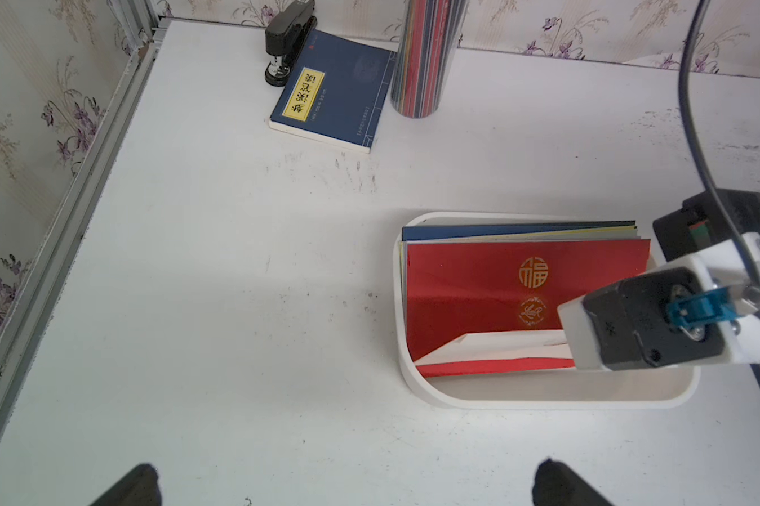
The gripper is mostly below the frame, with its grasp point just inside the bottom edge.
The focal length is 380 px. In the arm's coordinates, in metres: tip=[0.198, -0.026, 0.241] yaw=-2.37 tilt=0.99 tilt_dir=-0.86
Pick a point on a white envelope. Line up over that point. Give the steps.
White envelope: at (512, 344)
Where the gripper would land: (330, 492)
Error right in the picture ≈ 0.133 m
Error up in the picture ≈ 0.091 m
Picture right, in the arm's axes = (cos(yaw), sin(yaw)) = (cos(-2.37), sin(-2.37)) = (-0.717, -0.697)
Picture up, in the arm's axes = (-sin(yaw), cos(yaw)) = (0.697, -0.717)
Move = error right * picture right + error up * picture up = 0.133 * (-0.717, -0.697) + 0.091 * (0.697, -0.717) = (-0.032, -0.158) m
New position = tip + move = (0.198, -0.026) + (-0.032, -0.158) = (0.166, -0.184) m
Distance to move = sqrt((-0.032)^2 + (-0.158)^2) = 0.161 m
Lined up to begin with (within 0.02 m)? 0.161 >= 0.02, so no
